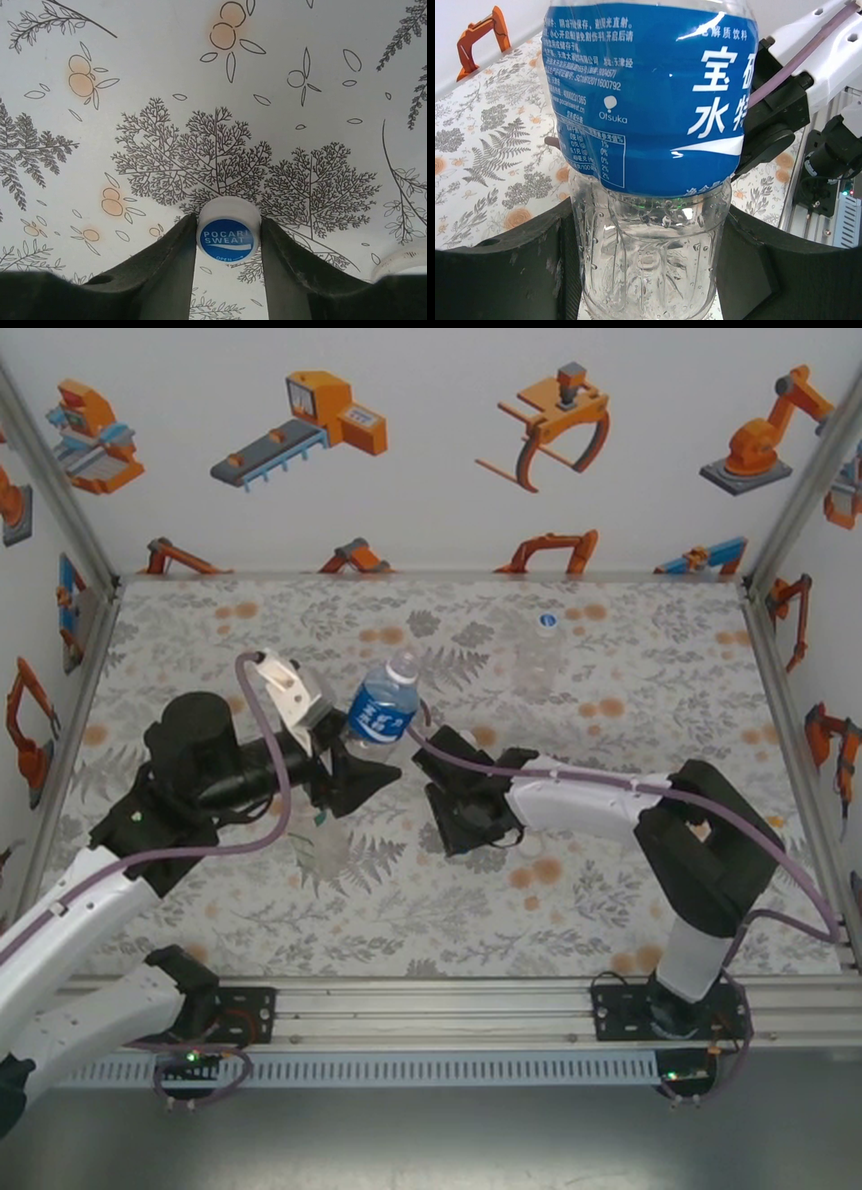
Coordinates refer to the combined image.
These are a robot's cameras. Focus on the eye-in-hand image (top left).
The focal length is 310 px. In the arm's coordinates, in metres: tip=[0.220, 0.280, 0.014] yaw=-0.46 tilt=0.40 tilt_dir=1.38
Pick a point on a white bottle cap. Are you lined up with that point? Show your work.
White bottle cap: at (227, 238)
Spot straight below the gripper: (227, 223)
Gap right in the picture ≈ 0.002 m
Gap up in the picture ≈ 0.001 m
Picture right, in the arm's axes = (cos(yaw), sin(yaw)) = (cos(-0.46), sin(-0.46)) = (0.896, -0.444)
Picture up, in the arm's axes = (-sin(yaw), cos(yaw)) = (0.444, 0.896)
Move = gap right · picture right + gap up · picture up = 0.002 · (0.896, -0.444) + 0.001 · (0.444, 0.896) = (0.002, 0.000) m
Goal = tip + move = (0.220, 0.280) + (0.002, 0.000) = (0.222, 0.280) m
Distance to move = √(0.002² + 0.000²) = 0.002 m
Lined up (within 0.02 m)? 0.002 < 0.02, so yes
